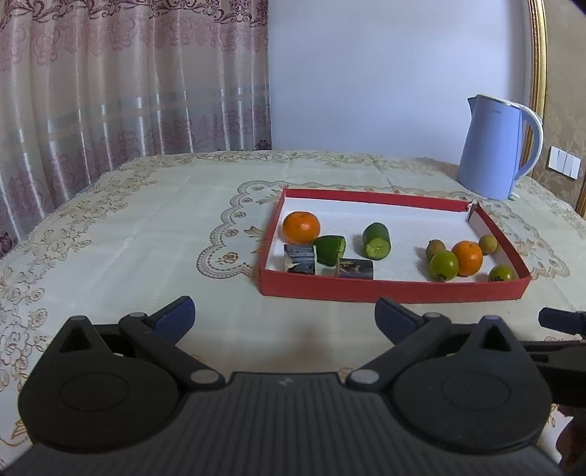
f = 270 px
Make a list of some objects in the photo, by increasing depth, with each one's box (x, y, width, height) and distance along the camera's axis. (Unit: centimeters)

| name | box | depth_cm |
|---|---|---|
| green round fruit | [489, 265, 26, 17] | 23.2 |
| dark sugarcane piece | [335, 258, 39, 22] | 24.4 |
| green round fruit | [429, 250, 30, 31] | 25.6 |
| orange tangerine | [452, 241, 31, 35] | 26.0 |
| dark sugarcane piece | [284, 244, 32, 31] | 26.0 |
| green cucumber piece | [313, 235, 33, 31] | 28.1 |
| green round fruit | [425, 239, 21, 22] | 28.8 |
| green cucumber piece | [363, 222, 29, 38] | 29.0 |
| green round fruit | [478, 235, 20, 21] | 29.2 |
| orange tangerine | [283, 211, 37, 34] | 31.7 |
| red shallow box | [259, 189, 272, 114] | 37.6 |
| blue electric kettle | [457, 94, 86, 106] | 46.6 |

